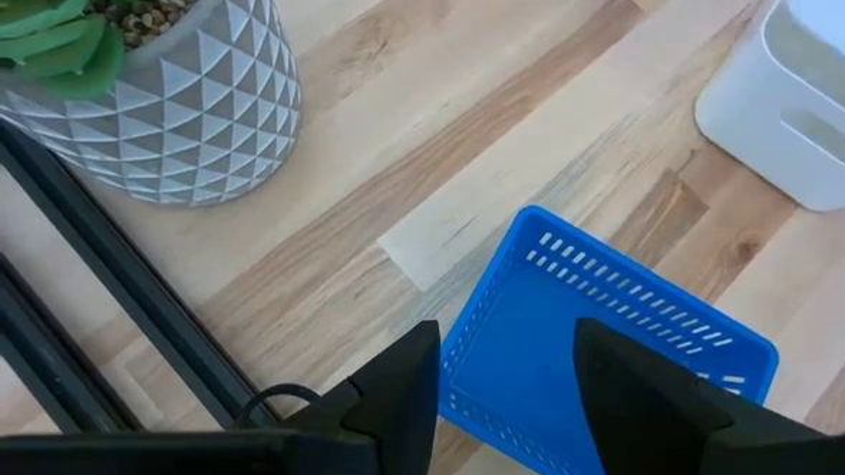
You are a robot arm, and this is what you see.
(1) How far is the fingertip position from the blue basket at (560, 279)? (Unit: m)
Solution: 0.183
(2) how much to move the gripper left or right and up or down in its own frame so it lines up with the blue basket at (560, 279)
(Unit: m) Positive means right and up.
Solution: 0.048, -0.053
